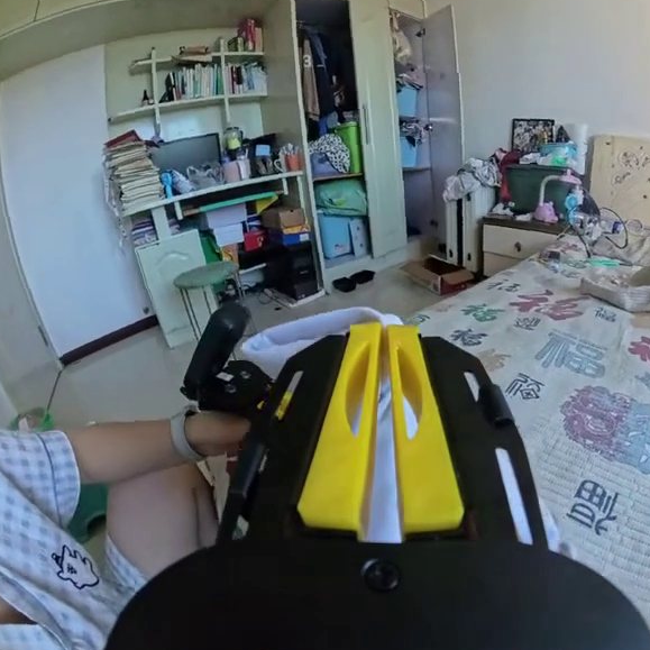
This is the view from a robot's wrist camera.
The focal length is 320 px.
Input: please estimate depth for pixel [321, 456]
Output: Around 0.07 metres.
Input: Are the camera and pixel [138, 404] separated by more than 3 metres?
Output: No
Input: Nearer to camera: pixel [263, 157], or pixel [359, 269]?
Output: Should be pixel [263, 157].
